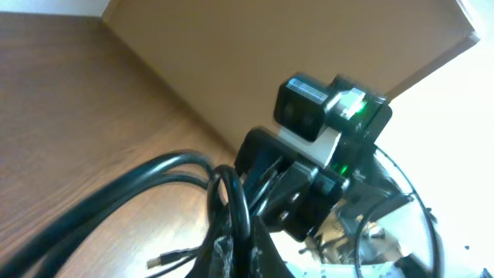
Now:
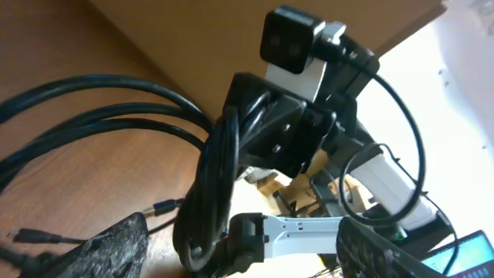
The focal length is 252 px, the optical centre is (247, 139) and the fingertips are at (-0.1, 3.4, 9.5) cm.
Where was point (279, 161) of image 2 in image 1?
[288, 224]
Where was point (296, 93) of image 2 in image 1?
[308, 156]
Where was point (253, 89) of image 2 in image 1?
[265, 149]
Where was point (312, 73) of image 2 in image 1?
[326, 139]
